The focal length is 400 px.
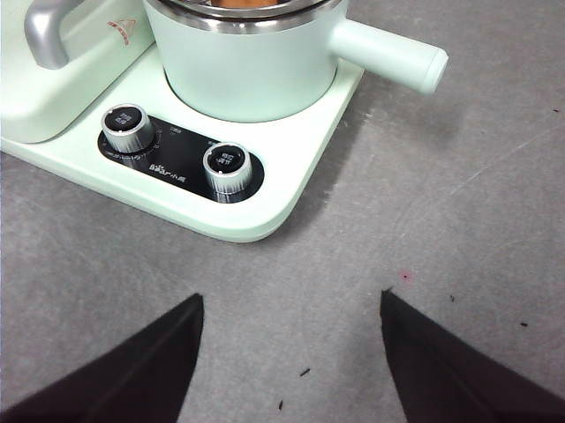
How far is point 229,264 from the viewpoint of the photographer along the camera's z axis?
31.6 centimetres

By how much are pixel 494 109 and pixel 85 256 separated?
0.412 metres

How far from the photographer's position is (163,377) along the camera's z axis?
9.3 cm

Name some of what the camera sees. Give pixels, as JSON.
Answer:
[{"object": "potatoes", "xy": [243, 3]}]

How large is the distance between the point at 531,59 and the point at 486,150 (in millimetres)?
163

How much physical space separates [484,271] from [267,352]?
18.1cm

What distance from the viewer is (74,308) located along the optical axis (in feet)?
0.969

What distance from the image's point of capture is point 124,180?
0.950 ft

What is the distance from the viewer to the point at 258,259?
1.047ft

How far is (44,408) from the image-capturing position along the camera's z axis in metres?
0.067

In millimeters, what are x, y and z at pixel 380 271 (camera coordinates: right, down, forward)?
(72, 49, 316)

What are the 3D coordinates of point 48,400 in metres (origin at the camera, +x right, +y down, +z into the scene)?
(-0.042, 0.033, 0.070)

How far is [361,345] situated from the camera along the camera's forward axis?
0.937 ft

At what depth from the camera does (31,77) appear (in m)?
0.297

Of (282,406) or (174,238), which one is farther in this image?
(174,238)

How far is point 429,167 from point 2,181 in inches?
15.20

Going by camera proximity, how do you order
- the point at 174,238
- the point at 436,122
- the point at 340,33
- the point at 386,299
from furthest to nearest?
the point at 436,122
the point at 174,238
the point at 340,33
the point at 386,299

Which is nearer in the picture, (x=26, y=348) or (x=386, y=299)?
(x=386, y=299)
